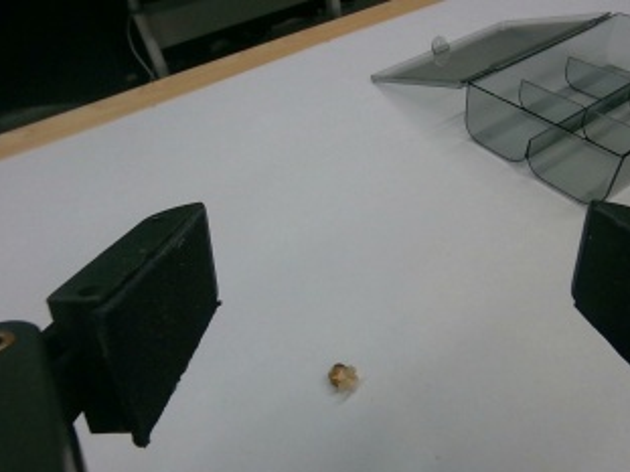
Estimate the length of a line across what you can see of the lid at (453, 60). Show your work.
True size ≈ 18.6 cm
Opposite edges: (373, 79), (583, 31)
Size in the image = √((583 − 373)² + (79 − 31)²) = 215 px
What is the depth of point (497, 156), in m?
0.332
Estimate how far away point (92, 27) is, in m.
1.708
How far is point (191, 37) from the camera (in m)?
1.757
